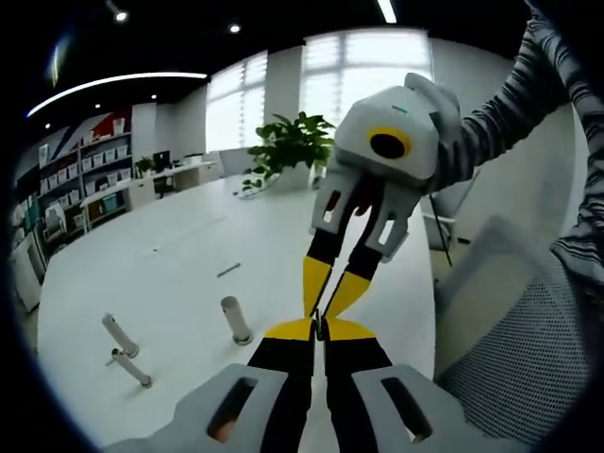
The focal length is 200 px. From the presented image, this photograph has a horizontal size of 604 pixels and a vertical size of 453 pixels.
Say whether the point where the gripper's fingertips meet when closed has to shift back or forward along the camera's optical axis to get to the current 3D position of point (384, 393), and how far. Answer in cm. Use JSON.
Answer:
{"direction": "back", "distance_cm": 7.1}

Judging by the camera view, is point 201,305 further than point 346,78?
No

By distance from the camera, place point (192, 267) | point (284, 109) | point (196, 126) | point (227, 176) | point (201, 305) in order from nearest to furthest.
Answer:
1. point (201, 305)
2. point (192, 267)
3. point (227, 176)
4. point (284, 109)
5. point (196, 126)

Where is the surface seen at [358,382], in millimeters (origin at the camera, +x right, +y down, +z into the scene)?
(15, 50, 51)

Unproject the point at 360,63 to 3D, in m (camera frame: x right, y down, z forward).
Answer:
(0.627, -2.244, 1.924)

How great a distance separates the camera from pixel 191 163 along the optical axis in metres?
3.014

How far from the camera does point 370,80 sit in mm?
1987

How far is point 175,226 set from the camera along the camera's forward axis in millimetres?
518

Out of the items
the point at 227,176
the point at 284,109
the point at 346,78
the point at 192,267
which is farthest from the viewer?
the point at 284,109

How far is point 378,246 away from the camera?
0.143 meters

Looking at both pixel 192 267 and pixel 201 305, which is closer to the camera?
pixel 201 305

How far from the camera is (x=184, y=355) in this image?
17.1 centimetres

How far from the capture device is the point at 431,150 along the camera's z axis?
3.92 inches

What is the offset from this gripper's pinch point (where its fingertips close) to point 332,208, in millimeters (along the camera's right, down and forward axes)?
(11, -77, 41)

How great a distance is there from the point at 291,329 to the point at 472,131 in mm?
286

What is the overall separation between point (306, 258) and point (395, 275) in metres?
0.249

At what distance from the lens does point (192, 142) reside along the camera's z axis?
389.5 cm

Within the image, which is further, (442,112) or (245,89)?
(245,89)

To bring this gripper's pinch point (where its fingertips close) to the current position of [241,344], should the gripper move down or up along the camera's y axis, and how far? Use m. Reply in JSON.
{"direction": "down", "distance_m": 0.079}

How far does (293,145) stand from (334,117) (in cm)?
201.3

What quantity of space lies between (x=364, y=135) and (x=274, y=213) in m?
0.520

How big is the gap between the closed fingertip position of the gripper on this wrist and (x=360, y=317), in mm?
158

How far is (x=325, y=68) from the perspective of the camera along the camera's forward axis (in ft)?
7.015

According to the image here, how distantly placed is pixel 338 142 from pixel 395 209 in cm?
6.7

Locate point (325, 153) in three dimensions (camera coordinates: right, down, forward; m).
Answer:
(0.051, -0.357, 0.869)

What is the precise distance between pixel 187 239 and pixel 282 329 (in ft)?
1.548

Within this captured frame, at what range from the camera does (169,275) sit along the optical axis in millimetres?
309
